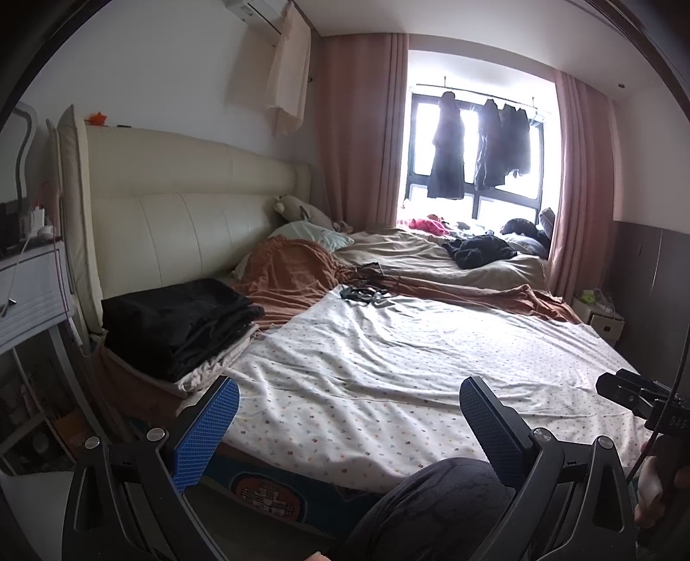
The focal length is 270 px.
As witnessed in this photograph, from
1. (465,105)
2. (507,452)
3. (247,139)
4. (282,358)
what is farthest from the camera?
(465,105)

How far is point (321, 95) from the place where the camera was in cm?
163.7

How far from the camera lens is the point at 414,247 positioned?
1700 millimetres

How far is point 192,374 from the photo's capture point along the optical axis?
1.360 feet

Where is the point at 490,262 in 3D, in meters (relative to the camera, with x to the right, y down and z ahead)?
(0.852, -0.220, 1.404)

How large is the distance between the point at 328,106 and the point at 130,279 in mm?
1826

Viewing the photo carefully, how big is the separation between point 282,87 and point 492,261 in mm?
1627

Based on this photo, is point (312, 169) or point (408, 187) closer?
point (312, 169)

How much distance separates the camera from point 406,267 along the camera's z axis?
1345 mm

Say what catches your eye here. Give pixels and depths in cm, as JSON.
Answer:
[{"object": "loose dark crumpled garment", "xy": [479, 253], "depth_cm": 139.5}, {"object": "cream padded headboard", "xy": [173, 225], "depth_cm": 80.8}, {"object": "rumpled dotted cotton sheet", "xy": [410, 363], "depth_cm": 62.4}]

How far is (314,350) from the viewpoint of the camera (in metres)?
0.623

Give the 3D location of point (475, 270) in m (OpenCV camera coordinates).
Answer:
(0.675, -0.153, 1.271)

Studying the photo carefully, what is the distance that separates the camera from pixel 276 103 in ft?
3.746

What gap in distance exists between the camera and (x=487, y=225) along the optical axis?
2.428m

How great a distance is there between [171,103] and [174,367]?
1.151 meters

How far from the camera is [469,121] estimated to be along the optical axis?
205.7 cm

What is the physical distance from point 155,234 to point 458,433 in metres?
1.031

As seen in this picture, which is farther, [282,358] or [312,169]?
[312,169]
